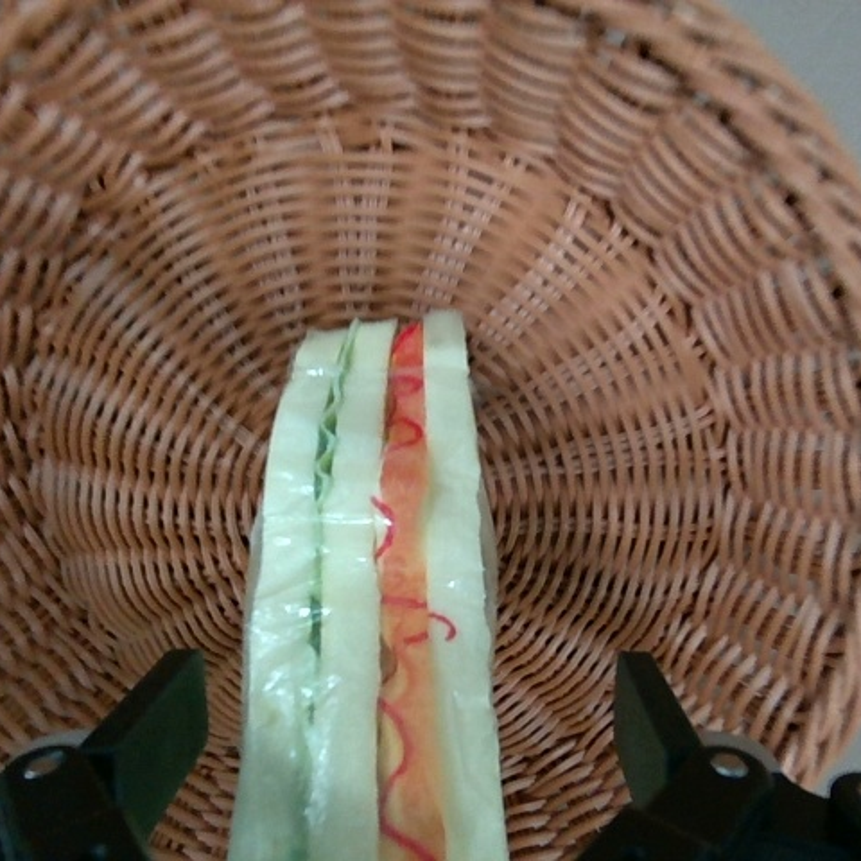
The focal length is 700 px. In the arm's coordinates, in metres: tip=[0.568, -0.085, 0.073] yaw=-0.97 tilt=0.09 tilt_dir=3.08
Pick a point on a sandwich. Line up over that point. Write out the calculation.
Sandwich: pixel (373, 630)
Going straight down, the gripper lands at: (416, 662)
Error right in the image ≈ -0.005 m
Error up in the image ≈ 0.021 m
Image right, in the arm's axes = (cos(yaw), sin(yaw)) = (cos(-0.97), sin(-0.97)) = (0.565, -0.825)
Image up, in the arm's axes = (-sin(yaw), cos(yaw)) = (0.825, 0.565)
Move = error right * image right + error up * image up = -0.005 * (0.565, -0.825) + 0.021 * (0.825, 0.565) = (0.015, 0.016) m
Target = tip + move = (0.568, -0.085) + (0.015, 0.016) = (0.583, -0.069) m
Distance to move = sqrt(0.015^2 + 0.016^2) = 0.022 m
Already lined up (within 0.02 m)? 0.022 >= 0.02, so no
